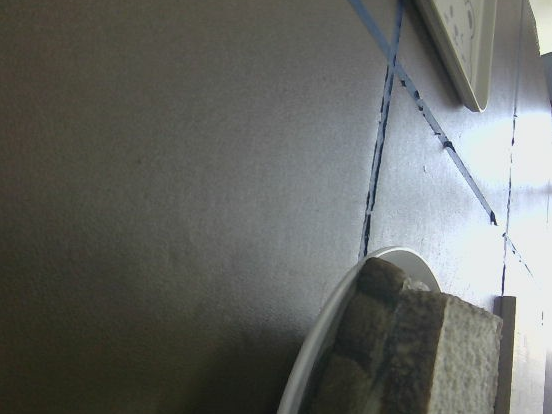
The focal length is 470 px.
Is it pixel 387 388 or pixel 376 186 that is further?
pixel 376 186

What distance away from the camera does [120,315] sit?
0.433ft

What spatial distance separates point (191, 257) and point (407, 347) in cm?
8.2

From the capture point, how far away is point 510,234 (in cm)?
61.7

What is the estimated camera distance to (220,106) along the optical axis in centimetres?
16.7

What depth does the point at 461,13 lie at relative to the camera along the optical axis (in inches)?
16.48

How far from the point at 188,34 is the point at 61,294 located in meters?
0.092

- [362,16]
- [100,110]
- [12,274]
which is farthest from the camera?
[362,16]

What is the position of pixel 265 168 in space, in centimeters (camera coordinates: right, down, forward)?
(-0.4, -1.6, 18.8)

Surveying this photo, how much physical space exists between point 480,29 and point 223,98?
0.400 m

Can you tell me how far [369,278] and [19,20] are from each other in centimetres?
13.7

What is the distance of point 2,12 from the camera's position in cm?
10.8

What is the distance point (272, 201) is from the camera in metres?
0.192

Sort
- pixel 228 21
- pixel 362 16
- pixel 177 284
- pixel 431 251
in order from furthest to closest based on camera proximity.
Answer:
pixel 431 251 > pixel 362 16 > pixel 228 21 > pixel 177 284

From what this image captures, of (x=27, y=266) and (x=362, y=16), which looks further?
(x=362, y=16)

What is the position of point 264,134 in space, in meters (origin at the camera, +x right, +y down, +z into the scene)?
(-0.005, -0.029, 0.188)

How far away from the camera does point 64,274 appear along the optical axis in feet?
0.390

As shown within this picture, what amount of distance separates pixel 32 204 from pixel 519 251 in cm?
69.8

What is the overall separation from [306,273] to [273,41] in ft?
0.333

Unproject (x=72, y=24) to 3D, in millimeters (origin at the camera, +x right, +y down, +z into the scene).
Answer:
(-53, -48, 122)

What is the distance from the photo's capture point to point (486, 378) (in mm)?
218

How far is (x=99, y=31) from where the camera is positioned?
0.129 meters

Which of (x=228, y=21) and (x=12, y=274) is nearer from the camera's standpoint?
(x=12, y=274)
